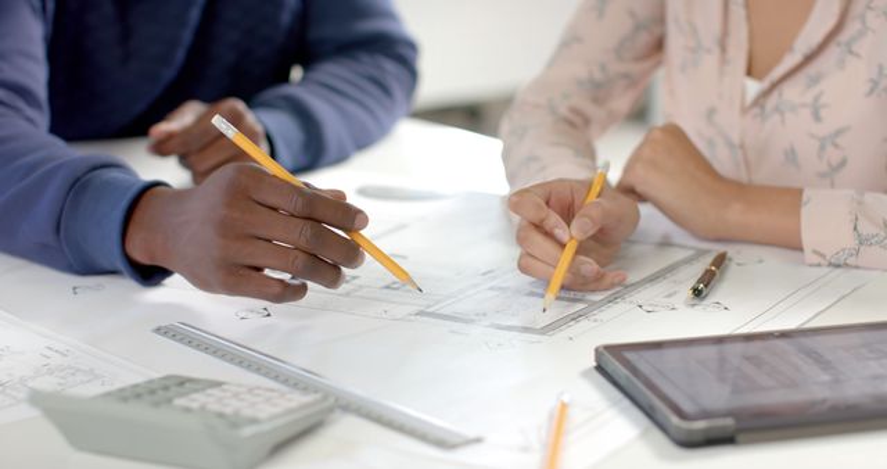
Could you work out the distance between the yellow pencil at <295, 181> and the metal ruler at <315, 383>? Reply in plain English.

Just about 0.189 metres.

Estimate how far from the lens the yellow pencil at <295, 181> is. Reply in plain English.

It's about 1.199 metres away.

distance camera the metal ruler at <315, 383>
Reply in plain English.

The depth is 1.054 metres.

